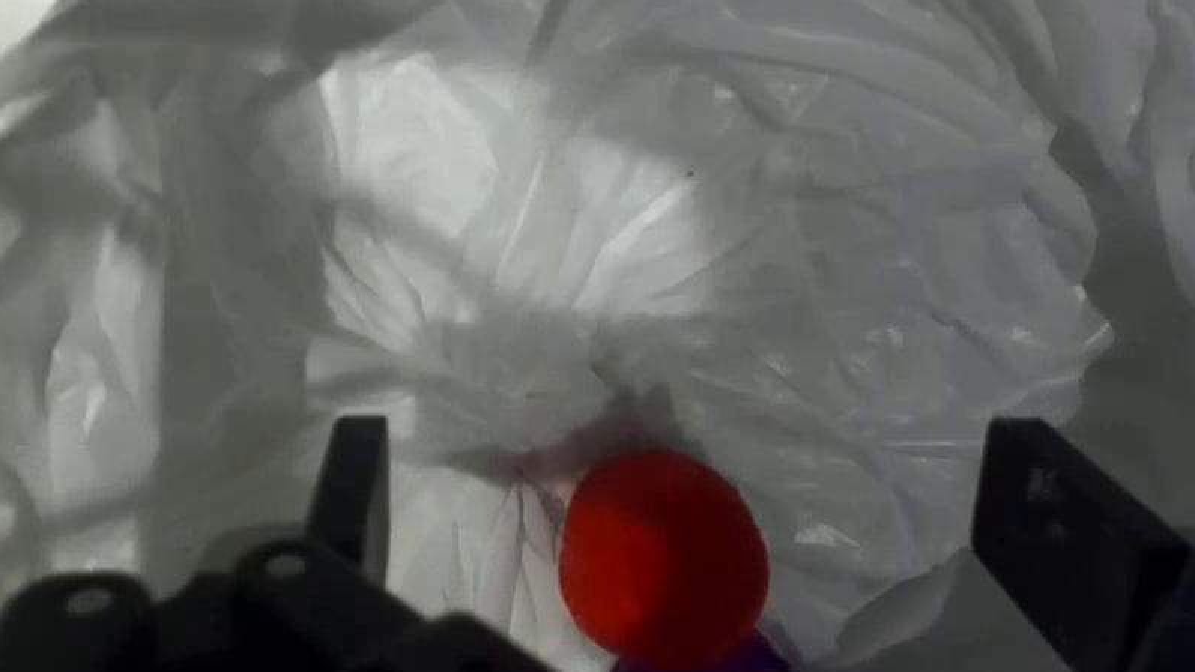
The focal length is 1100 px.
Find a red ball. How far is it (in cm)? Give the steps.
Position in the image: (665, 555)
Edge pixels: (567, 512), (762, 610)
Apparent size = √((762 - 567)² + (610 - 512)²) = 218 px
Physical size ≈ 4.4 cm
Depth = focal length × physical size / apparent size = 1100 × 4.4 / 218 = 22.2 cm
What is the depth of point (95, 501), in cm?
23.6
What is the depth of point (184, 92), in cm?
21.9
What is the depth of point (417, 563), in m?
0.257
